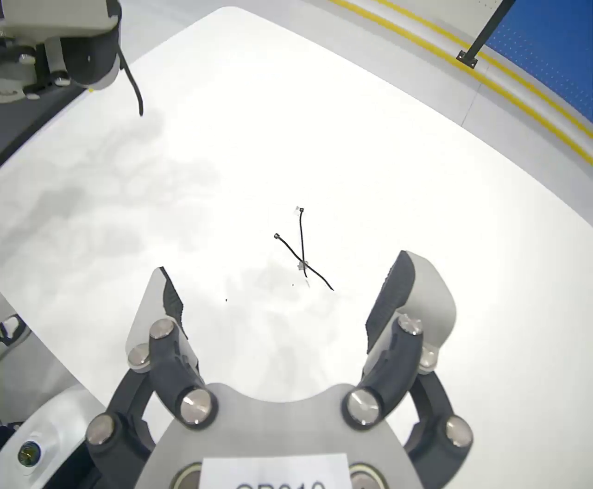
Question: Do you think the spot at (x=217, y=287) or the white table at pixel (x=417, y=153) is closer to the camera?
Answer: the spot at (x=217, y=287)

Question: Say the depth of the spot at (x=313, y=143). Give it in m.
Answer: 0.325 m

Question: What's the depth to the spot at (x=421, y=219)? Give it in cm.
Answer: 30.6 cm

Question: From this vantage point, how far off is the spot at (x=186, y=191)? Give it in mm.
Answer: 280 mm

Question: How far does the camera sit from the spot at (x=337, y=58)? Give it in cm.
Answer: 38.7 cm

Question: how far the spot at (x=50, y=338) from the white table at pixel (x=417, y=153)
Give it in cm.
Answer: 50.2 cm

